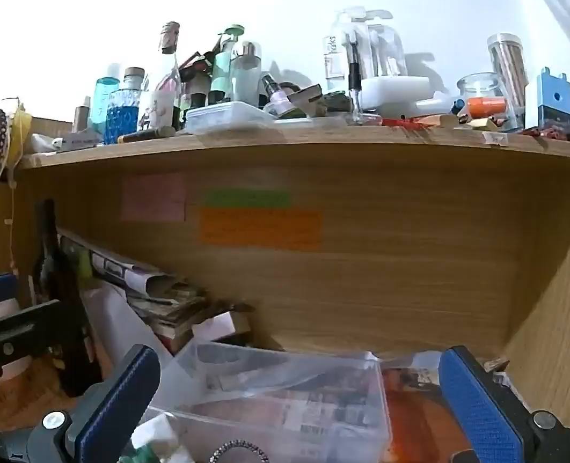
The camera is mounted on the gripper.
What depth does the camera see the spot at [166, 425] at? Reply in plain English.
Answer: The depth of the spot at [166, 425] is 26.4 centimetres.
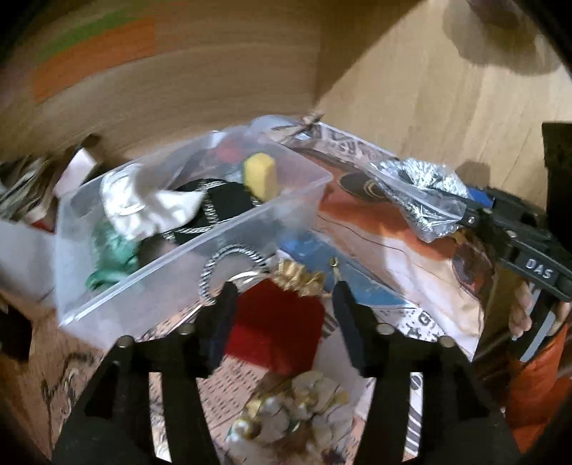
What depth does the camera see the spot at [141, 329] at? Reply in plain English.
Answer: The depth of the spot at [141, 329] is 14.2 centimetres.
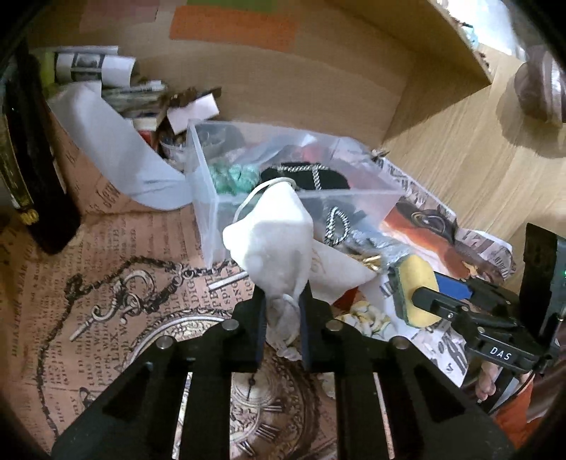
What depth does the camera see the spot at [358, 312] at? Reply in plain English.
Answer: The depth of the spot at [358, 312] is 16.0 centimetres.
